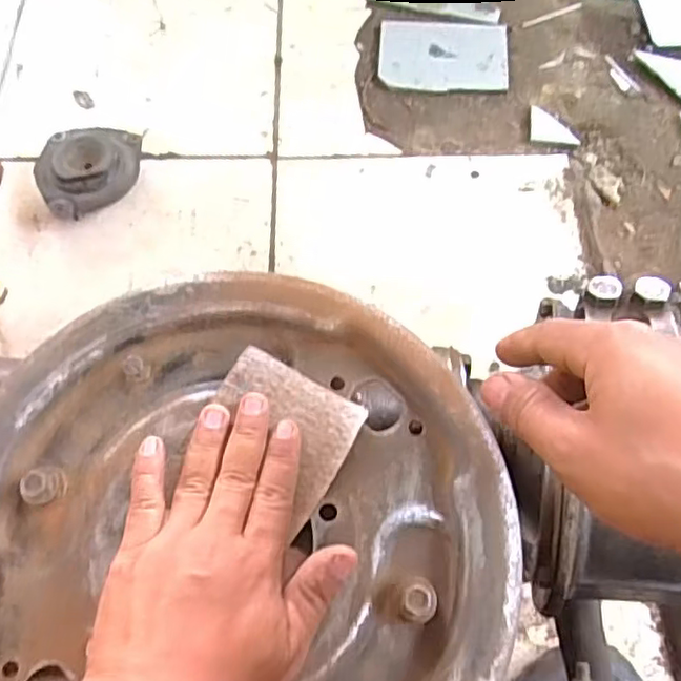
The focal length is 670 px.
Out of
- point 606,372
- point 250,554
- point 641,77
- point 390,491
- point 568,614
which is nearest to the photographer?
point 606,372

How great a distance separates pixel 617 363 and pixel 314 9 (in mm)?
893

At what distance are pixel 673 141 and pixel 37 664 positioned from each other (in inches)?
35.95

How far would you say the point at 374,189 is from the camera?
87.1 centimetres

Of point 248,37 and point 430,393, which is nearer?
point 430,393

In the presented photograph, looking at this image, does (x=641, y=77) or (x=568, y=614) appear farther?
(x=641, y=77)

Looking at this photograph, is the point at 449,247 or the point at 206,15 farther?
the point at 206,15

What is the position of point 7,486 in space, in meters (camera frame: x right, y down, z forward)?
(-0.181, 0.079, 0.363)

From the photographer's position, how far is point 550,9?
3.233 ft

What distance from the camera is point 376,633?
0.341 m

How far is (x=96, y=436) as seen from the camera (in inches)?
14.82

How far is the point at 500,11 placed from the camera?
0.972 m

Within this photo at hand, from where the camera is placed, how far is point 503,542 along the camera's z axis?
1.124 ft

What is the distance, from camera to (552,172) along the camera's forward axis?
874mm

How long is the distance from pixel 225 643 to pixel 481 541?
0.135 meters

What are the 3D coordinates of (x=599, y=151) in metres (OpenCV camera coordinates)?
(0.346, -0.252, 0.894)

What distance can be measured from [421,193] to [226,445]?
1.923 ft

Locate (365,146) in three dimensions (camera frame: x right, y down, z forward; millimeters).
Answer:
(33, -260, 897)

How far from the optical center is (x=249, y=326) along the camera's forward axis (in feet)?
1.286

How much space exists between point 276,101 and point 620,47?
0.495m

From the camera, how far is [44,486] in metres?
0.355

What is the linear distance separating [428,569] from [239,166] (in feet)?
2.182

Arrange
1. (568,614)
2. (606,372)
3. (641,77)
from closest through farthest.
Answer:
(606,372)
(568,614)
(641,77)
